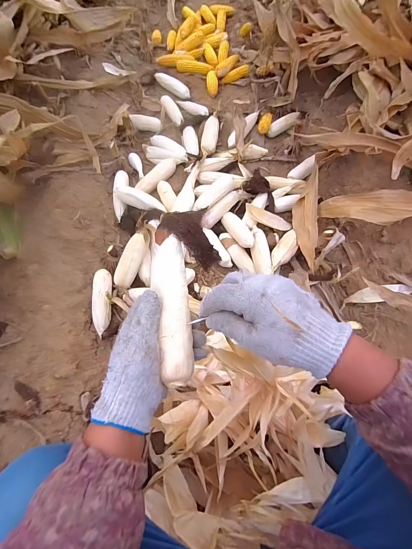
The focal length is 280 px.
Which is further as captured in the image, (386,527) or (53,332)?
(53,332)

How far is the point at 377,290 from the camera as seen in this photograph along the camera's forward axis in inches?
27.81

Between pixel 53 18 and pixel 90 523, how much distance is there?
2.093 metres

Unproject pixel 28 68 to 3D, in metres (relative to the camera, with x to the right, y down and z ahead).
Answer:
(-0.818, -0.951, 1.275)

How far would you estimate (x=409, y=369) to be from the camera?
0.864ft

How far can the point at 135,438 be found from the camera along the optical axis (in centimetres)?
29.2

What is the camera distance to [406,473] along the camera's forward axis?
0.261 meters

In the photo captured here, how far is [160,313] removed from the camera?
1.097 feet

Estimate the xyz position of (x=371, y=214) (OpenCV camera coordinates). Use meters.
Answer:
(0.494, -0.178, 0.823)

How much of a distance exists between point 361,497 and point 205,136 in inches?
46.00

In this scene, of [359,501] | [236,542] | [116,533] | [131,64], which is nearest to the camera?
[116,533]

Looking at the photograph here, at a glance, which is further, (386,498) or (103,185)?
(103,185)

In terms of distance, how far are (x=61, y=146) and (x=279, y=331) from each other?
1.175 meters

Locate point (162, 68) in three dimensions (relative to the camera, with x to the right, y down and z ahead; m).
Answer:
(-0.215, -1.034, 1.381)

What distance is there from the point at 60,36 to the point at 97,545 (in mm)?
1942

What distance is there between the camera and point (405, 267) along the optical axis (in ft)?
2.816

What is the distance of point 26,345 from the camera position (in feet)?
2.527

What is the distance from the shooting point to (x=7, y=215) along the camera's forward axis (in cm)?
98.0

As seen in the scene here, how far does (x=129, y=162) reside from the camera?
3.594 ft

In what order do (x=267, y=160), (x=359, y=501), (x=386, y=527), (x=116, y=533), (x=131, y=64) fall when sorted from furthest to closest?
(x=131, y=64), (x=267, y=160), (x=359, y=501), (x=386, y=527), (x=116, y=533)

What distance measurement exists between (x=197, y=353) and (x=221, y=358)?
178 millimetres

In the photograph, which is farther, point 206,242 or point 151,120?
point 151,120

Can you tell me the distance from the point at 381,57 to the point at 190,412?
1317 mm
